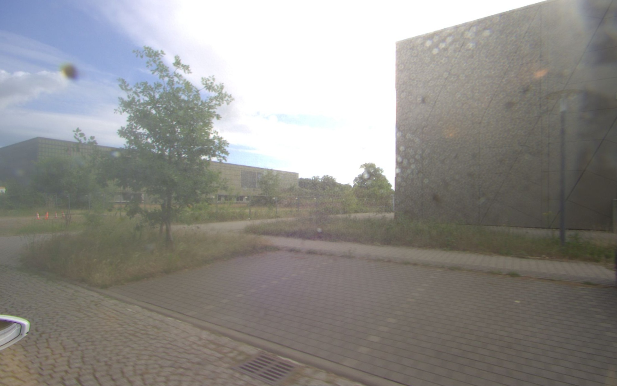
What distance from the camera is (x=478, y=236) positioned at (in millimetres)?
9450

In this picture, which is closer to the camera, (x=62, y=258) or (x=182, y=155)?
(x=62, y=258)

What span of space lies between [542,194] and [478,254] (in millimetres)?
8229

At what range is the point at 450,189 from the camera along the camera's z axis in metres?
16.3

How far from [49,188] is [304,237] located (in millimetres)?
38633

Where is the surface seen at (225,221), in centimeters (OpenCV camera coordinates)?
(-600, 156, 2282)

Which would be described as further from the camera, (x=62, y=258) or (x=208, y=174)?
(x=208, y=174)

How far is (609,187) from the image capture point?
42.5 feet

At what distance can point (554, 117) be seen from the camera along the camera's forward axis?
14005 mm

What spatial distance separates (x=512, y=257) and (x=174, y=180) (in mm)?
9043

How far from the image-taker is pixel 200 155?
9.50 metres

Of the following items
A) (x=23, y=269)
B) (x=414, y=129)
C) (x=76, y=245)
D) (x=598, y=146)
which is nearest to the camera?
(x=23, y=269)

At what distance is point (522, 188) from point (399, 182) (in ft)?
18.8

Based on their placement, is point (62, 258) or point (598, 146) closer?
point (62, 258)

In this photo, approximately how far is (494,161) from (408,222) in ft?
22.9

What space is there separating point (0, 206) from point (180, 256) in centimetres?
3888

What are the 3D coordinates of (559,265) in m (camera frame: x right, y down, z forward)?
(5.81, 1.48, 7.31)

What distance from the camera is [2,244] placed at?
429 inches

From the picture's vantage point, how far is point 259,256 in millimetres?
8843

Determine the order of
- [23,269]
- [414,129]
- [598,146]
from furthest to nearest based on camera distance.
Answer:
1. [414,129]
2. [598,146]
3. [23,269]

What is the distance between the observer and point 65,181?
3624 cm

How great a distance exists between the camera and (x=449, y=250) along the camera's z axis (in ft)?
30.0

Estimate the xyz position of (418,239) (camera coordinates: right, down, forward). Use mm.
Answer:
(3473, 1237, 10029)
